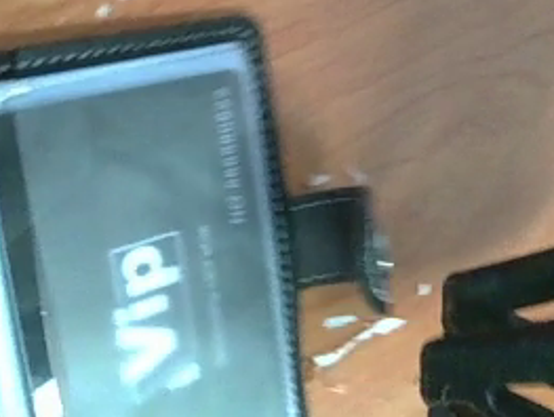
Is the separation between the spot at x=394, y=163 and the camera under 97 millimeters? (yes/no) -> No
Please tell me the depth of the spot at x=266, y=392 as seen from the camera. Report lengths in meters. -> ~0.176 meters
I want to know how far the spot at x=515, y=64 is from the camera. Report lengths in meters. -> ~0.244 meters
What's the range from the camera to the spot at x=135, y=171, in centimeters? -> ~14.8 centimeters
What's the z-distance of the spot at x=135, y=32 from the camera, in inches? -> ~6.0 inches
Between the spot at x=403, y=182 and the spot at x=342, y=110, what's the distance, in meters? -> ~0.029 meters
